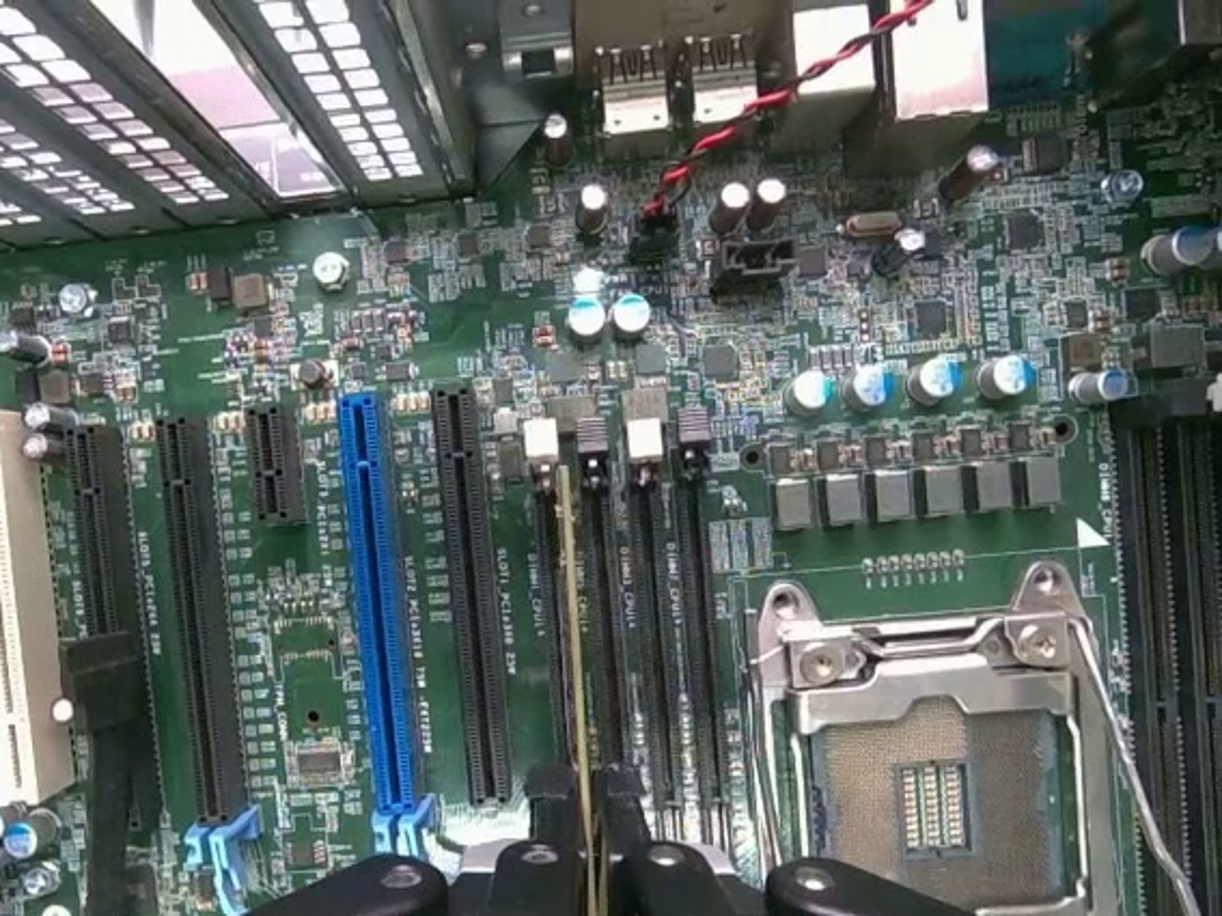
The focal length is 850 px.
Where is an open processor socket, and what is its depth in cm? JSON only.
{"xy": [932, 787], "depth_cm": 18.3}
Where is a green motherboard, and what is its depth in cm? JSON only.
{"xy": [492, 283], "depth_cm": 18.7}
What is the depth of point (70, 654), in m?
0.167
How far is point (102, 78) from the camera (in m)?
0.127
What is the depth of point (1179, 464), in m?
0.177
